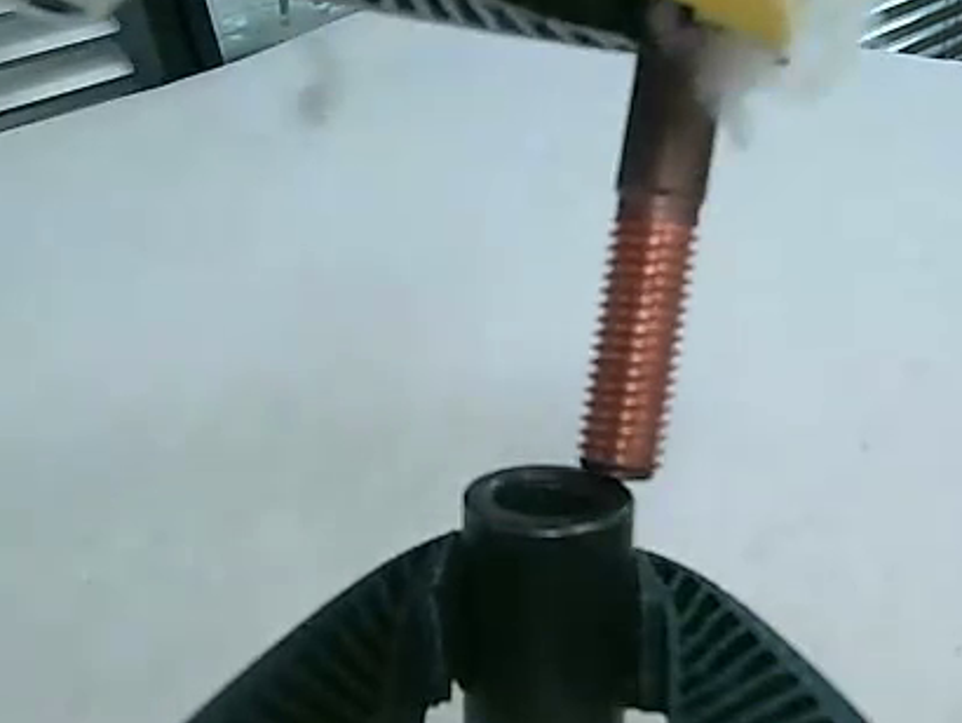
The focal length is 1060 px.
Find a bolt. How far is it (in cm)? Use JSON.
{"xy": [644, 339], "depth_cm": 11.7}
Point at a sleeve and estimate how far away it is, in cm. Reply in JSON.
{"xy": [545, 653], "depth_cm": 11.4}
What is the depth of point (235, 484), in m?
0.253
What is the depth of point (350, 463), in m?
0.255
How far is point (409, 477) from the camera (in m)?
0.248
